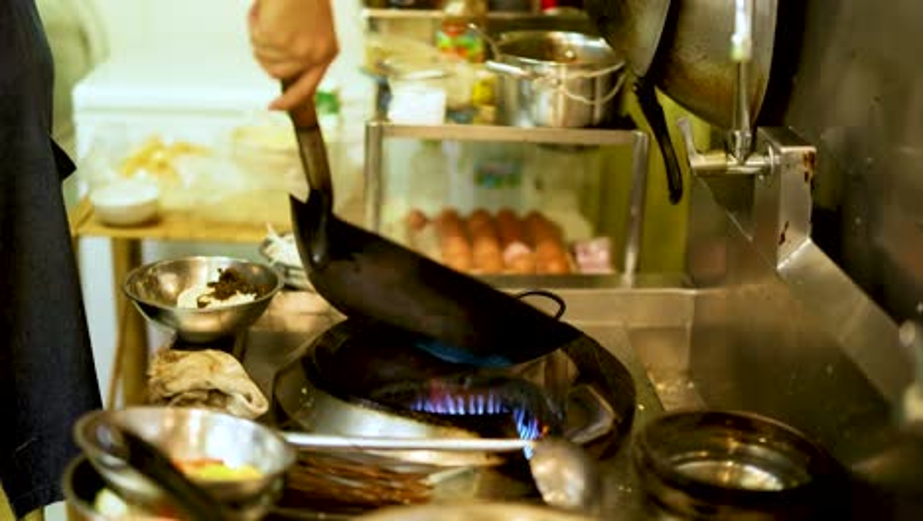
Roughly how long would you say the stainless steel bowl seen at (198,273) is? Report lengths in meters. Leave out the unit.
0.2

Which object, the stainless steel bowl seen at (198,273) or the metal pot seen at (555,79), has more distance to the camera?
metal pot

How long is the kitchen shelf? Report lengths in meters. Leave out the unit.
0.4

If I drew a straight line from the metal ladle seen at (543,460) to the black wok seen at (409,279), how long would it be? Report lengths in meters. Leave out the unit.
0.3

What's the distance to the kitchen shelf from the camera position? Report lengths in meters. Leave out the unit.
3.0

